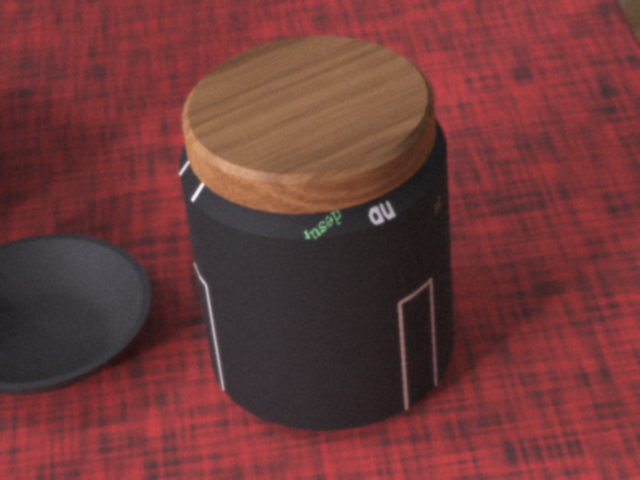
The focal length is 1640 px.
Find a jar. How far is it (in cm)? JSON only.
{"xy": [320, 231], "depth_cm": 48.6}
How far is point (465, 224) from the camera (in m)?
0.624
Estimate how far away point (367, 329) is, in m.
0.512
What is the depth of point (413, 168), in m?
0.493
